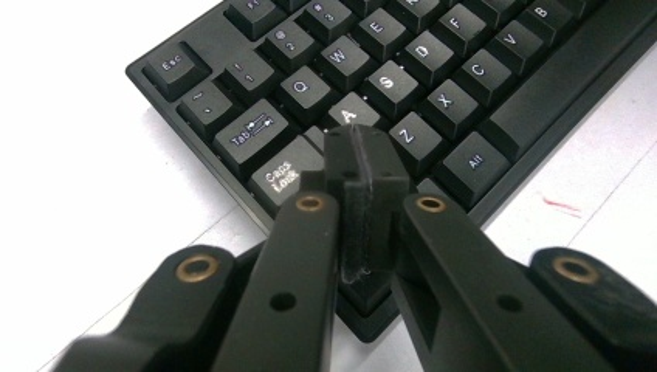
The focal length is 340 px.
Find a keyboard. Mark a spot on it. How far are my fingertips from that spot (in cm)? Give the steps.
Where the fingertips would meet: at (343, 171), depth ~ 10.8 cm
Keyboard: at (474, 76), depth ~ 11.7 cm
Ahead = object depth - fingertip depth = 11.7 - 10.8 = 0.9 cm
Right of the fingertips ~ 4.6 cm
Down from the fingertips ~ -3.4 cm
Straight-line distance = sqrt(ahead**2 + right**2 + down**2) = sqrt(0.9**2 + 4.6**2 + (-3.4)**2) = 5.8 cm
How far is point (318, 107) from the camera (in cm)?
11.5
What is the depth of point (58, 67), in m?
0.144
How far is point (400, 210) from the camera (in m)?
0.077
